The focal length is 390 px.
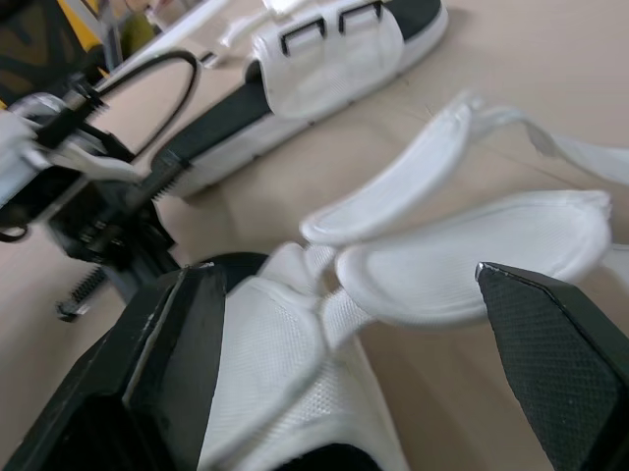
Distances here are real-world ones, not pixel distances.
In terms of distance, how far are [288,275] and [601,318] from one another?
0.119 m

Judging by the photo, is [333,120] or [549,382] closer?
[549,382]

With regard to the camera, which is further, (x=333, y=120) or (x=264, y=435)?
(x=333, y=120)

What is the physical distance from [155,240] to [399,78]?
8.78 inches

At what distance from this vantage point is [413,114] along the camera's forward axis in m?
0.278

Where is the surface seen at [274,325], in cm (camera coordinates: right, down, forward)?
(-1.4, 3.0, 13.4)

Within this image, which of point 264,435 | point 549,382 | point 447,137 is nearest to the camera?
point 549,382

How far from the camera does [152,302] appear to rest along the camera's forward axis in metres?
0.071

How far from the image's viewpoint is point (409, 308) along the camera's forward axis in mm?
115

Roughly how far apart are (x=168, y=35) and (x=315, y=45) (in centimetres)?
44.5

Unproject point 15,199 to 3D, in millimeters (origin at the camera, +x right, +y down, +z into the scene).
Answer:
(-138, -18, 175)

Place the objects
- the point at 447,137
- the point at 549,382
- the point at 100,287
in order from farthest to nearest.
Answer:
the point at 100,287 → the point at 447,137 → the point at 549,382

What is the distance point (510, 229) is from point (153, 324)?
0.117m

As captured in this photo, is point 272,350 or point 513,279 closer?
point 513,279

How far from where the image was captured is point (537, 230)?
0.126 meters

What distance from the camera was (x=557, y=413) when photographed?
0.228ft

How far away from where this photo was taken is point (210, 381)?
0.081 meters

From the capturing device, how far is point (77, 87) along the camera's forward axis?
176 mm

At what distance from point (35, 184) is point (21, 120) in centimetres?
2.9

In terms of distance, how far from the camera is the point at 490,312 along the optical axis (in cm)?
9.6

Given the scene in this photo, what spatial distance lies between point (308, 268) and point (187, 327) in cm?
10.3

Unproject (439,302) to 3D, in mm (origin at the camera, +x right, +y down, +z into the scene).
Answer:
(36, 19, 112)

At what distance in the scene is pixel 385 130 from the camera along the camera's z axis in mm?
280
